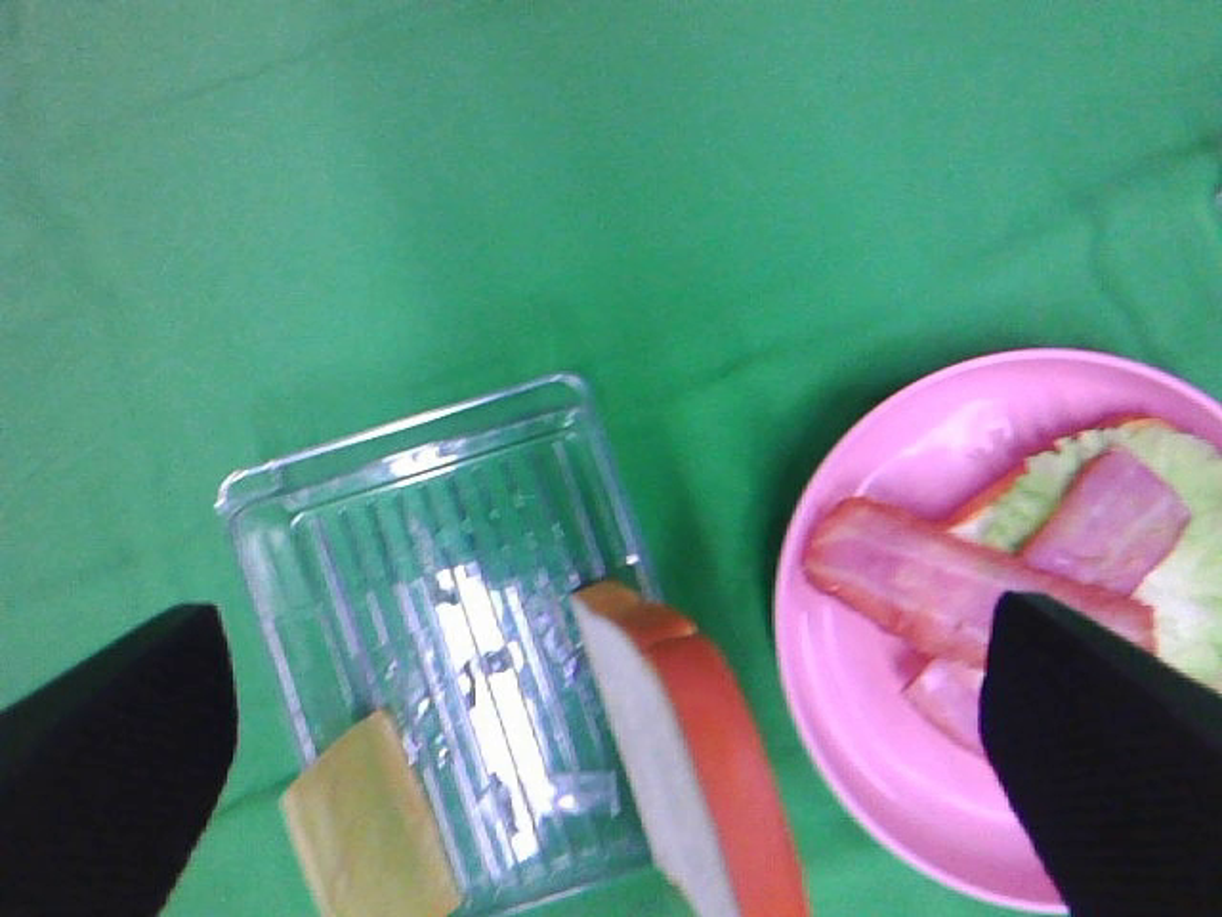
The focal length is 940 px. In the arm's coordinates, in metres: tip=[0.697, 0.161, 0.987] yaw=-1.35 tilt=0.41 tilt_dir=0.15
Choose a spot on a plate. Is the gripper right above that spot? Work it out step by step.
Plate: pixel (948, 434)
Where the gripper would land: (572, 522)
Offset right in the picture ~ 0.148 m
Offset up in the picture ~ 0.038 m
Picture right, in the arm's axes = (cos(yaw), sin(yaw)) = (cos(-1.35), sin(-1.35)) = (0.219, -0.976)
Picture up, in the arm's axes = (-sin(yaw), cos(yaw)) = (0.976, 0.219)
Move = offset right * picture right + offset up * picture up = 0.148 * (0.219, -0.976) + 0.038 * (0.976, 0.219) = (0.069, -0.136) m
Goal = tip + move = (0.697, 0.161) + (0.069, -0.136) = (0.766, 0.025) m
Distance to move = sqrt(0.069**2 + (-0.136)**2) = 0.153 m
Lined up (within 0.02 m)? 0.153 >= 0.02, so no
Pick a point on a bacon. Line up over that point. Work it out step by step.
Bacon: pixel (930, 587)
Where the gripper would land: (572, 522)
Offset right in the picture ~ 0.132 m
Offset up in the picture ~ -0.020 m
Picture right, in the arm's axes = (cos(yaw), sin(yaw)) = (cos(-1.35), sin(-1.35)) = (0.219, -0.976)
Picture up, in the arm's axes = (-sin(yaw), cos(yaw)) = (0.976, 0.219)
Move = offset right * picture right + offset up * picture up = 0.132 * (0.219, -0.976) + (-0.020) * (0.976, 0.219) = (0.009, -0.133) m
Goal = tip + move = (0.697, 0.161) + (0.009, -0.133) = (0.706, 0.028) m
Distance to move = sqrt(0.009**2 + (-0.133)**2) = 0.133 m
Lined up already (within 0.02 m)? 0.133 >= 0.02, so no
